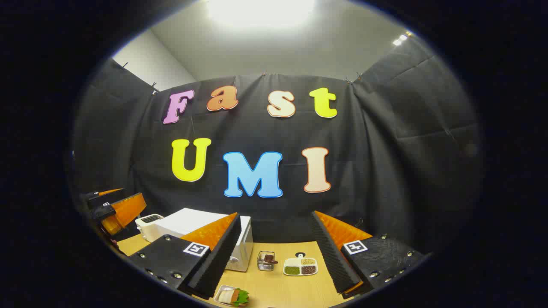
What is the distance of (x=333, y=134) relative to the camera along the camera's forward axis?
79.1cm

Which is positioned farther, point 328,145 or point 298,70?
point 298,70

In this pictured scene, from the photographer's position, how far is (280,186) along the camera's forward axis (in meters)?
0.761

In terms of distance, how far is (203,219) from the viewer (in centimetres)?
53.4

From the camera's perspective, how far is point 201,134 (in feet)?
2.455

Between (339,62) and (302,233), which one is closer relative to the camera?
(302,233)

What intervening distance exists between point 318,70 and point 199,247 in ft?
7.784

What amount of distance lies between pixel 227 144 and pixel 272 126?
29.0 cm

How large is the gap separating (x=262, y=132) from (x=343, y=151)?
0.515 metres

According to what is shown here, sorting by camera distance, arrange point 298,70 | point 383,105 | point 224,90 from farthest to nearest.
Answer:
point 298,70
point 224,90
point 383,105

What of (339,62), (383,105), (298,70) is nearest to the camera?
(383,105)

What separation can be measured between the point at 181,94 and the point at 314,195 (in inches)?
47.42

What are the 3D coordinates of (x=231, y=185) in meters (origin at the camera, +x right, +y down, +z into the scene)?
(-0.255, 0.184, 0.750)

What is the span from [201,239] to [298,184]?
720mm

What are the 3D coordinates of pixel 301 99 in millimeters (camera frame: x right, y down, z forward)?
(172, -432, 821)

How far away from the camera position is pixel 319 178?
76.7cm

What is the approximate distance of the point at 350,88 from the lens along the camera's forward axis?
0.814 m

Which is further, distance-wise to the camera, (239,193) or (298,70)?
(298,70)

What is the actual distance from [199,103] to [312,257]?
4.187ft

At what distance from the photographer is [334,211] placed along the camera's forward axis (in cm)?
72.8

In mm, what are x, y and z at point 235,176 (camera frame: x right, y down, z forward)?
(-231, 124, 758)

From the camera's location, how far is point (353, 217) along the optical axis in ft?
2.249

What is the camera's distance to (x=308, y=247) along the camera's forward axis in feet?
2.060
